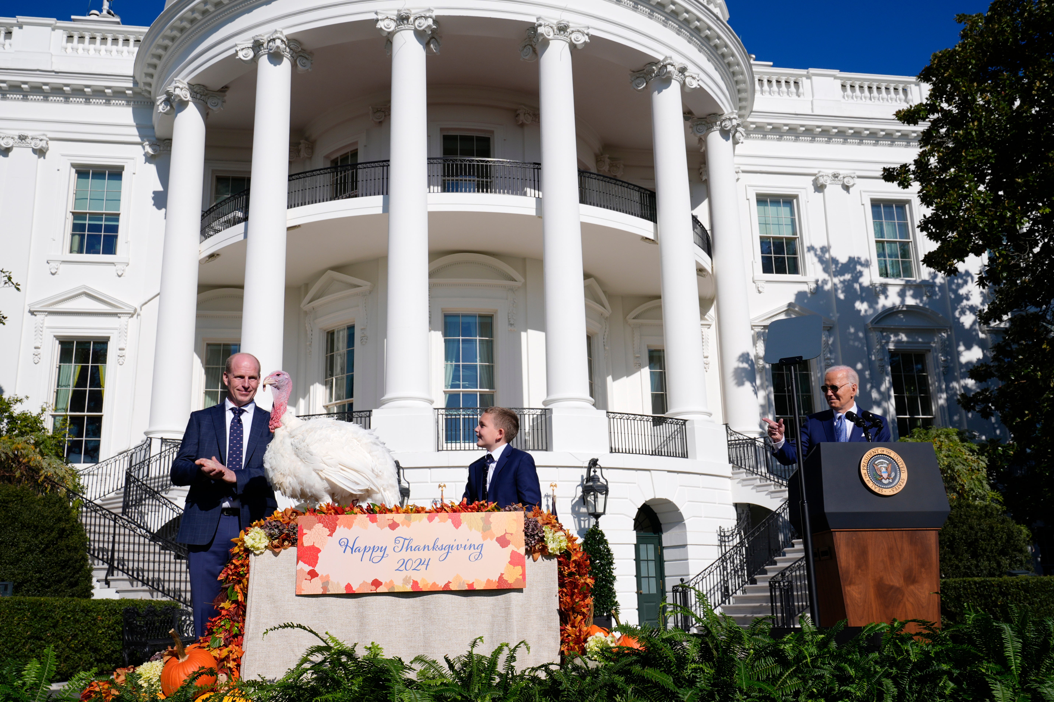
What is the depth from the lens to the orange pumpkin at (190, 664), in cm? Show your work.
Edges: (171, 629), (170, 694)
True size across the line of sight ≈ 30.8 cm
Apparent size = √((171 − 170)² + (694 − 629)²) = 65 px
Focal length ≈ 870 px
Distance from the camera = focal length × true size / apparent size = 870 × 30.8 / 65 = 412.2 cm
